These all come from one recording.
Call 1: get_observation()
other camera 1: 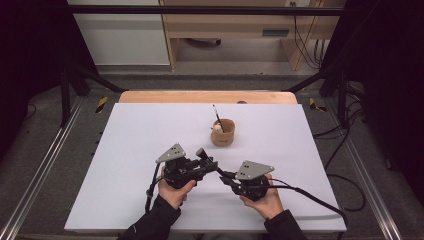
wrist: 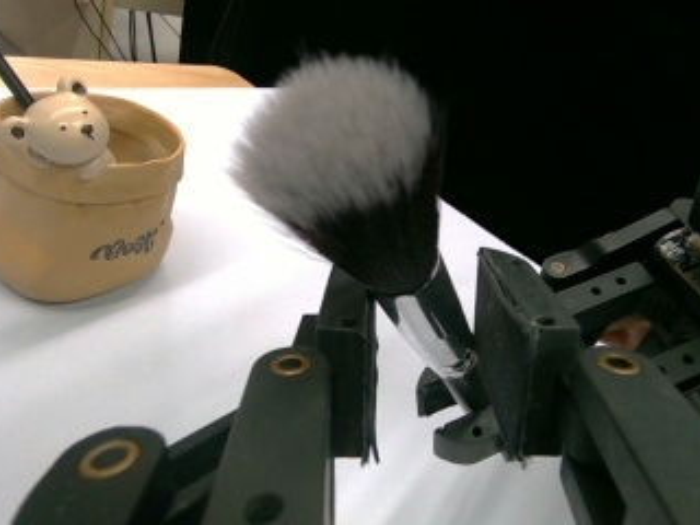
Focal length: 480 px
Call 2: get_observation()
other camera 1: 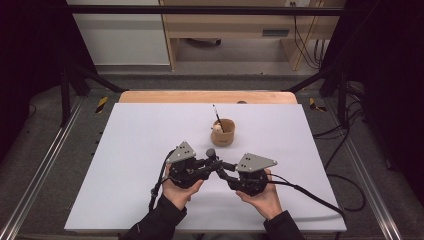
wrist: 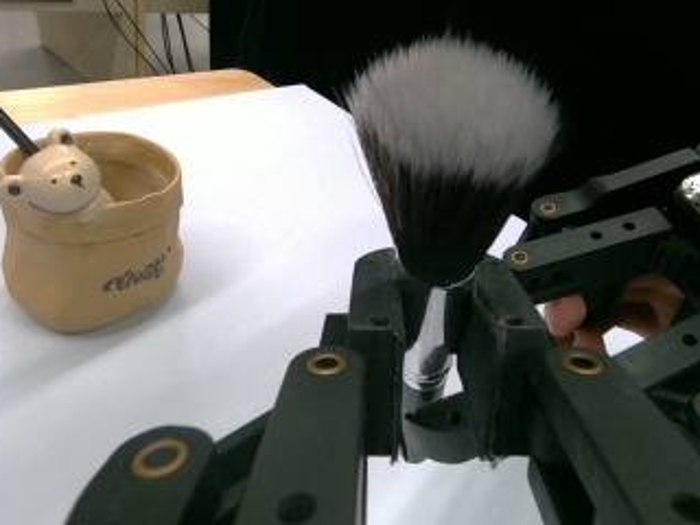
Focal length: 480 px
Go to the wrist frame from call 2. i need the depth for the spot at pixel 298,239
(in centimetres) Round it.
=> 36 cm.
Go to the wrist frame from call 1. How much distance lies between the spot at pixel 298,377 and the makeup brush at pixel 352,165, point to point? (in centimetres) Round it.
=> 3 cm.
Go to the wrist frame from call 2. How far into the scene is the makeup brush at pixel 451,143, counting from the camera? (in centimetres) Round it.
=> 7 cm.
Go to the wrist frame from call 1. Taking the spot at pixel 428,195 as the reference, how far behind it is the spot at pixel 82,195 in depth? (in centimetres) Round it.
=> 13 cm.
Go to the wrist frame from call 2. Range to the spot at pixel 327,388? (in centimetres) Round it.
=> 7 cm.
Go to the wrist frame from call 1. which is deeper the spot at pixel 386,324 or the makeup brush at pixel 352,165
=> The spot at pixel 386,324.
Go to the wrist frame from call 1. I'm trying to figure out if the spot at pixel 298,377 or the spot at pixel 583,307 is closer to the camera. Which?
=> The spot at pixel 298,377.
